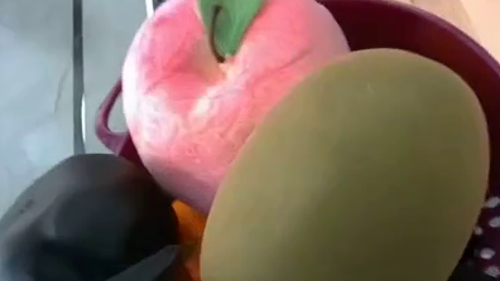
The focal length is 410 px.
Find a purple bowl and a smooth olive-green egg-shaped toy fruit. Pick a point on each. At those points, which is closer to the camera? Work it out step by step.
Purple bowl: pixel (380, 23), depth ≈ 13.5 cm
Smooth olive-green egg-shaped toy fruit: pixel (350, 199), depth ≈ 6.8 cm
Comparison: 6.8 < 13.5
Answer: smooth olive-green egg-shaped toy fruit
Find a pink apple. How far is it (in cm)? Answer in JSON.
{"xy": [198, 100], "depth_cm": 11.0}
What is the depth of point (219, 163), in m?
0.110
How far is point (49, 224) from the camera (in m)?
0.107
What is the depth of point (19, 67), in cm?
227.5
